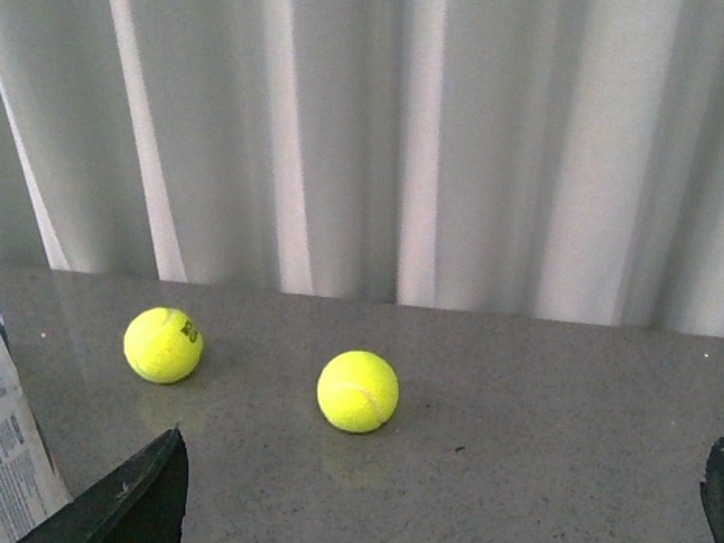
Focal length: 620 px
From the viewpoint of this photo, the spot at (413, 403) is 55.4 cm away.
From the viewpoint of this photo, the spot at (416, 192) is 66.0 cm away.
From the viewpoint of this photo, the spot at (103, 265) is 79.7 cm away.
